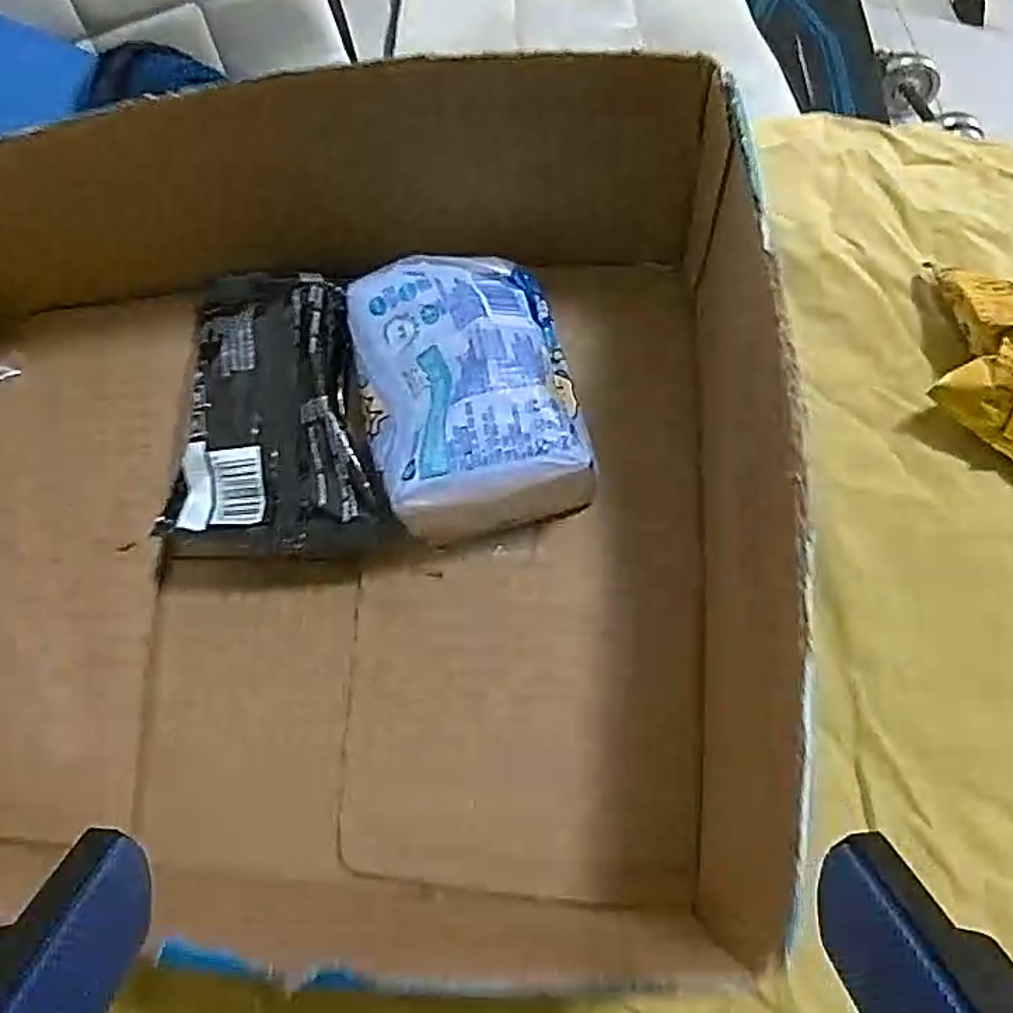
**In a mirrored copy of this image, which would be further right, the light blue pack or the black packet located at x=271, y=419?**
the black packet

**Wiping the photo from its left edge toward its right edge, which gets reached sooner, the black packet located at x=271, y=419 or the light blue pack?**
the black packet

